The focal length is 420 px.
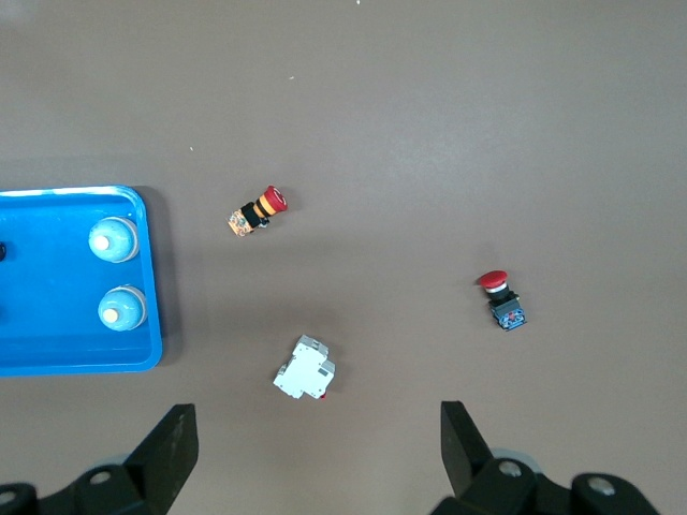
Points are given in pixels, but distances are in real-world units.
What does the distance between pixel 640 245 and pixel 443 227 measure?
27.4cm

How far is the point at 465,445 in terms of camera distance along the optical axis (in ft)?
0.387

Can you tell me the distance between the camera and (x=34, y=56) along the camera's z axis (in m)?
0.556

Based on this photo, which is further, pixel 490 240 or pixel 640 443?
pixel 640 443

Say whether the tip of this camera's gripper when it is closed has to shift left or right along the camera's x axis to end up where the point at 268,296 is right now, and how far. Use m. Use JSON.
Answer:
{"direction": "left", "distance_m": 0.100}

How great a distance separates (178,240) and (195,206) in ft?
0.184

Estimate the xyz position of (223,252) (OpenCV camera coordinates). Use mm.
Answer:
(-174, -9, 591)

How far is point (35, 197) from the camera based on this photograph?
0.549 meters

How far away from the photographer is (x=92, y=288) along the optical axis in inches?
23.77

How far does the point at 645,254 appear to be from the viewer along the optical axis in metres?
0.572

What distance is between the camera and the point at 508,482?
9.9 centimetres

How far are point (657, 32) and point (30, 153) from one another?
0.853 m

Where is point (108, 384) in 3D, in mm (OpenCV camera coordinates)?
(-362, 192, 629)

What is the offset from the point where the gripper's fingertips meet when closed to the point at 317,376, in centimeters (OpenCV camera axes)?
(-2.9, 10.3, 41.3)

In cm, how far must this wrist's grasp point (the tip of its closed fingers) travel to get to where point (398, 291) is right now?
43.6

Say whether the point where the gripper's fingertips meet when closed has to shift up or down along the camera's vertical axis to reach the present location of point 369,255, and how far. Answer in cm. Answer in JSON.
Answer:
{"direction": "up", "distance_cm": 6.4}

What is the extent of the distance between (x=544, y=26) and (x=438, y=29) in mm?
136

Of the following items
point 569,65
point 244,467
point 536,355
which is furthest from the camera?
point 244,467

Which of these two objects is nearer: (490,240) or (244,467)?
(490,240)

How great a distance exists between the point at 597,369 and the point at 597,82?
400mm

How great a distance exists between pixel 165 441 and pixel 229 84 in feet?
1.734

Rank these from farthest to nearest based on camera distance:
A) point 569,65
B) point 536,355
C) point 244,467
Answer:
1. point 244,467
2. point 536,355
3. point 569,65

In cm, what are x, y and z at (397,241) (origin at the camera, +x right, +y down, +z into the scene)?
(7.2, -2.4, 58.0)

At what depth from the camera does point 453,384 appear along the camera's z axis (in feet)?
2.004

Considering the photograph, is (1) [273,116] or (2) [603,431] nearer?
(1) [273,116]

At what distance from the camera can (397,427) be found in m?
0.625

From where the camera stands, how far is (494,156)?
0.558 m
